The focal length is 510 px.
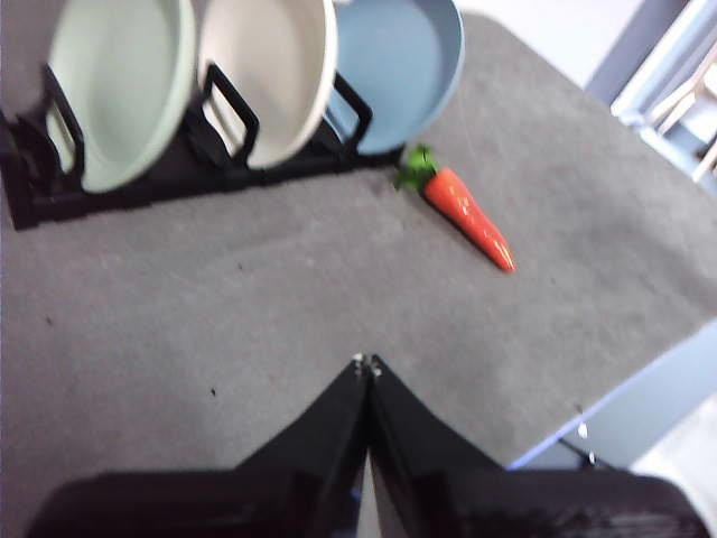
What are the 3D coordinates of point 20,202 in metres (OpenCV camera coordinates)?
(-0.262, -0.051, 0.387)

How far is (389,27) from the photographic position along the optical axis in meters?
0.570

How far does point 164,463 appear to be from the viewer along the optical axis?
32.1cm

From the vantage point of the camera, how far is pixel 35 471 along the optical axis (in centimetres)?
29.6

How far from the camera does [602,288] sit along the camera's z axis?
58.7 cm

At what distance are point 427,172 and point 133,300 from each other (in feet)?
1.072

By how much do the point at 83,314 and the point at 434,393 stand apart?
27.3cm

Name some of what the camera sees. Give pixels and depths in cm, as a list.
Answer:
- blue plate (397, 62): 56.8 cm
- orange carrot (467, 213): 55.1 cm
- black plate rack (169, 178): 45.6 cm
- green plate (117, 85): 43.0 cm
- cream-white plate (271, 74): 49.1 cm

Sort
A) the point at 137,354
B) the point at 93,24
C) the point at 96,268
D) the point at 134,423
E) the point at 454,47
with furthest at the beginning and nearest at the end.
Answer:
the point at 454,47, the point at 93,24, the point at 96,268, the point at 137,354, the point at 134,423

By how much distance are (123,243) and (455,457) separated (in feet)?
1.321

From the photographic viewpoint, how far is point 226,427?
1.139 ft

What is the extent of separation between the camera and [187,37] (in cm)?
36.2

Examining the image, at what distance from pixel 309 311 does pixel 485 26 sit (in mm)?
855

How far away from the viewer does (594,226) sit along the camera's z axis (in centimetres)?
66.7

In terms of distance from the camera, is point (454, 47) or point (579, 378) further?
point (454, 47)

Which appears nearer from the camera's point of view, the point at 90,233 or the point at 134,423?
the point at 134,423

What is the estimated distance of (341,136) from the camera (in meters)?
0.587

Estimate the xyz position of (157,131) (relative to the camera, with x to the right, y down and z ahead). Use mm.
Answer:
(-152, -100, 371)
